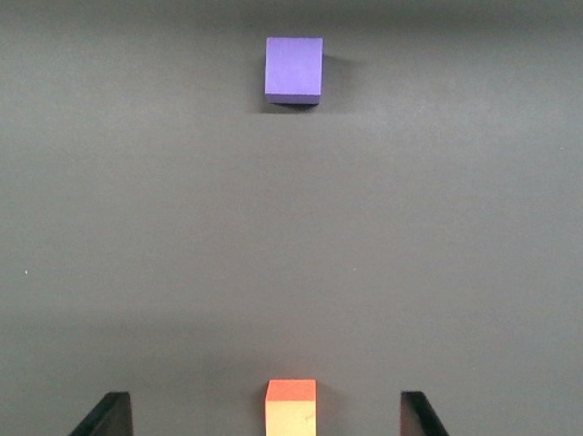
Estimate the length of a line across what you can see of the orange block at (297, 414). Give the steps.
True size ≈ 6.3 cm
Opposite edges: (264, 414), (316, 414)
Apparent size = 316 − 264 = 52 px
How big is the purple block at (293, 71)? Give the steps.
True size ≈ 7.3 cm
Opposite edges: (292, 105), (295, 38)
Apparent size = √((295 − 292)² + (105 − 38)²) = 67 px
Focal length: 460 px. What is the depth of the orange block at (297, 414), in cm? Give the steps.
Depth = focal length × true size ÷ apparent size = 460 × 6.3 ÷ 52 = 55.7 cm
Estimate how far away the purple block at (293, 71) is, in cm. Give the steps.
Depth = focal length × true size ÷ apparent size = 460 × 7.3 ÷ 67 = 50.1 cm
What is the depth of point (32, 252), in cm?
59.9
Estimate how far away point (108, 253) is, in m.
0.59
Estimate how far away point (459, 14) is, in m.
0.54
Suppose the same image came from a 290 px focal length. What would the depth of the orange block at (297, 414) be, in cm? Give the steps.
Depth = focal length × true size ÷ apparent size = 290 × 6.3 ÷ 52 = 35.1 cm
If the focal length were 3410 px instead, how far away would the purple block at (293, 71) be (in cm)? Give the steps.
Depth = focal length × true size ÷ apparent size = 3410 × 7.3 ÷ 67 = 371.5 cm
